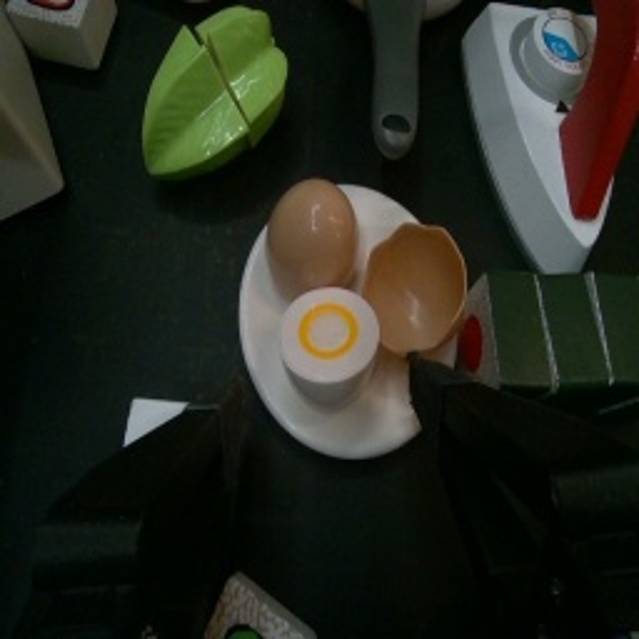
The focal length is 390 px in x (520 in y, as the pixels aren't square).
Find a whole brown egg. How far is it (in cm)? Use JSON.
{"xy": [310, 230], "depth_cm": 16.0}
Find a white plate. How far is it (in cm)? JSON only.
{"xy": [280, 413], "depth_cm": 16.4}
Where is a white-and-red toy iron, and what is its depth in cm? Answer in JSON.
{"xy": [537, 76], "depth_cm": 20.4}
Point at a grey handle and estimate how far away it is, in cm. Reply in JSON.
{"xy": [388, 101], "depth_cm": 17.5}
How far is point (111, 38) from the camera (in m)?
0.227
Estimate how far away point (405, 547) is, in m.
0.161
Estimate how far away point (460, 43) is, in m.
0.244
